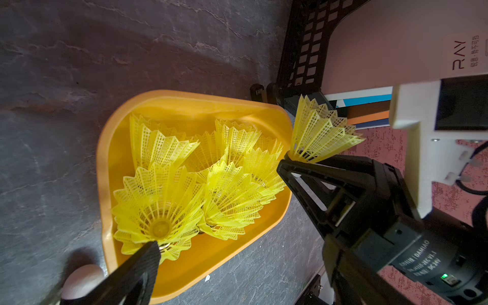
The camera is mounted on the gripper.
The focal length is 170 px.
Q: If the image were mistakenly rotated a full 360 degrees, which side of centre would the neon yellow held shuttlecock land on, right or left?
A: right
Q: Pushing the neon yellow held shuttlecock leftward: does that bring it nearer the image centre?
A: yes
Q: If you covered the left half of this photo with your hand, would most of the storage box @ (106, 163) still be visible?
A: no
